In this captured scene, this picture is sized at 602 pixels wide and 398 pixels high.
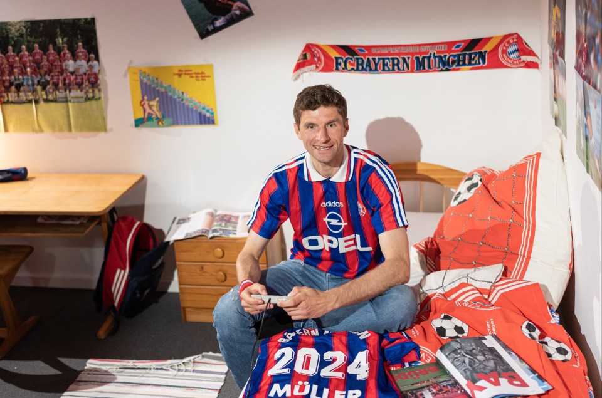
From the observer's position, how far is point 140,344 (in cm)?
283

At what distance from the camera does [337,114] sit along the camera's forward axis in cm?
201

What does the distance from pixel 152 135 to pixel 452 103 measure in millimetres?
1648

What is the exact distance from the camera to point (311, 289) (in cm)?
184

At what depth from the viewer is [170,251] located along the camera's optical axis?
3383mm

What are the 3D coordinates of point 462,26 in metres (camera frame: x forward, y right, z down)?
(2.74, 0.79, -0.84)

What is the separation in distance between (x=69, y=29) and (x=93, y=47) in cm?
15

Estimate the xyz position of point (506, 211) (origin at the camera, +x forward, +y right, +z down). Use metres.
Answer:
(2.30, 0.85, 0.05)

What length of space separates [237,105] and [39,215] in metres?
1.23

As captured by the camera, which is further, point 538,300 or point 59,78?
point 59,78

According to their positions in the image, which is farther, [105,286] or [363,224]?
[105,286]

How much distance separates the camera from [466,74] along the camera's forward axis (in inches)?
110

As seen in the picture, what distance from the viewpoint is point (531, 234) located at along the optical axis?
7.15 feet

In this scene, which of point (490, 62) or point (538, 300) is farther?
point (490, 62)

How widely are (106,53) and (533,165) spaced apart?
2253 millimetres

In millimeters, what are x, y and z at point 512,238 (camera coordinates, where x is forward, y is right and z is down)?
(2252, 850, 159)

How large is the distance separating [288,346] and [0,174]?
225cm

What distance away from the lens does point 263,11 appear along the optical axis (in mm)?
2879

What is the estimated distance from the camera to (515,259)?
87.1 inches

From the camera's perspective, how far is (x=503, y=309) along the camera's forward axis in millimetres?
1890

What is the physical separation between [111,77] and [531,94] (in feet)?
7.26
